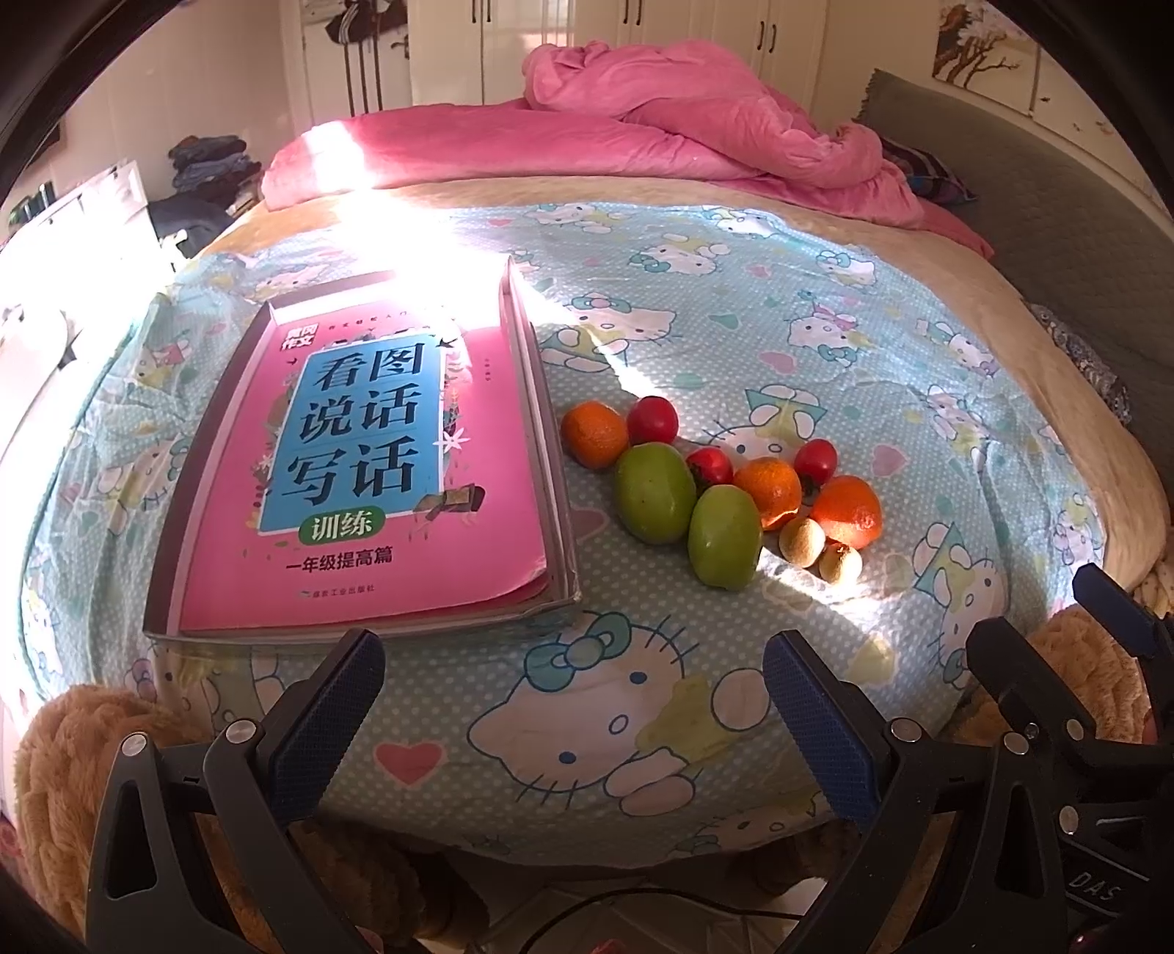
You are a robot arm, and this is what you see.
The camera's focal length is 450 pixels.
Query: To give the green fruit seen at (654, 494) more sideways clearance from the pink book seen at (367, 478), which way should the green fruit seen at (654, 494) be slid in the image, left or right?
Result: Right.
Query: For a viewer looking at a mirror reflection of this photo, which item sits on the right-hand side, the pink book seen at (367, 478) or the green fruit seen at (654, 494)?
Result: The pink book.
